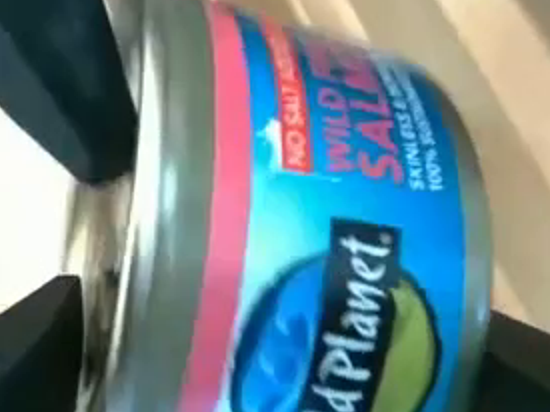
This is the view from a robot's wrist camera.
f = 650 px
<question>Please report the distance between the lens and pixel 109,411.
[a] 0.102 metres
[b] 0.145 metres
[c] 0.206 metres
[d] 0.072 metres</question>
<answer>d</answer>
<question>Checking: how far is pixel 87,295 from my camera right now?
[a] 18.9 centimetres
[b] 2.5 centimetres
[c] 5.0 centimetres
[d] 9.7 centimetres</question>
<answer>d</answer>
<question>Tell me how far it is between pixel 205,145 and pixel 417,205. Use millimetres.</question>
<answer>27 millimetres</answer>
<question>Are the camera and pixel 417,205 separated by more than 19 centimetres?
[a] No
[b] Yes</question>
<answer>a</answer>
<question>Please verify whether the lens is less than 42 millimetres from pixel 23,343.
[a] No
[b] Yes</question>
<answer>a</answer>
